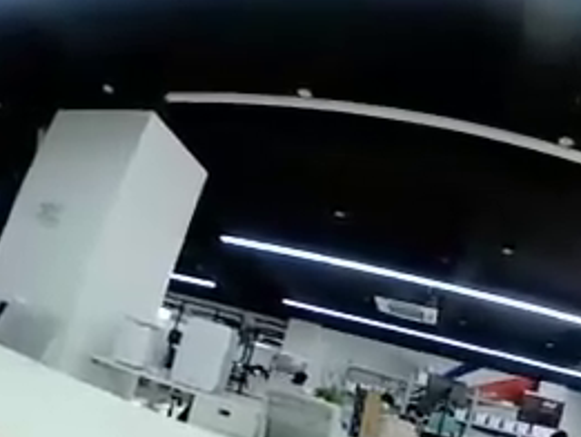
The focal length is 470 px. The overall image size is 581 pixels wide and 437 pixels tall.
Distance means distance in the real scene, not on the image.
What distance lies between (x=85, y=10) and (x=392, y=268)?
374.6 centimetres

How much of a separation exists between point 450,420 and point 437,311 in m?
1.247

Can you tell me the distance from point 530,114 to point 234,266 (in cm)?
356.1

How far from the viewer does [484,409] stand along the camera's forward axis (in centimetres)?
466.3

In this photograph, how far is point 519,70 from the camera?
2.341 metres

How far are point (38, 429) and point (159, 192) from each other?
3.177 m

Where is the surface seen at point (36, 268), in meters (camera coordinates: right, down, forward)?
(-1.845, 0.297, 3.050)

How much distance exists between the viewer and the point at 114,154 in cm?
331.1

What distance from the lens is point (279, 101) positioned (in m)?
2.981

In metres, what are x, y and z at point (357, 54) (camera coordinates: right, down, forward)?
(0.399, -0.996, 2.683)

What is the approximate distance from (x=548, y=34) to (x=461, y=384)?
394.4cm

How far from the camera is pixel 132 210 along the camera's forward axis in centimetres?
332.3

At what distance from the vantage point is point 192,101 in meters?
3.387

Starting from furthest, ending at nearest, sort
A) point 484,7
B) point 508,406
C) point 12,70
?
1. point 508,406
2. point 12,70
3. point 484,7

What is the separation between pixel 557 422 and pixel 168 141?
4.960 meters

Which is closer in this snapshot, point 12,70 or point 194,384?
point 194,384

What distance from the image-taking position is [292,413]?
2.149m

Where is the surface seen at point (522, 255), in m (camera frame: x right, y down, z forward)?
(2.133, 0.255, 3.948)

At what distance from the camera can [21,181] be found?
3686mm

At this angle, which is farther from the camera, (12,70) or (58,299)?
(12,70)

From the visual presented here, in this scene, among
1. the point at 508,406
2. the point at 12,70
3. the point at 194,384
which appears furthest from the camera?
the point at 508,406

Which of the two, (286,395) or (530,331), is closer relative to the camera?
(286,395)

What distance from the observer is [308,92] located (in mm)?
2865
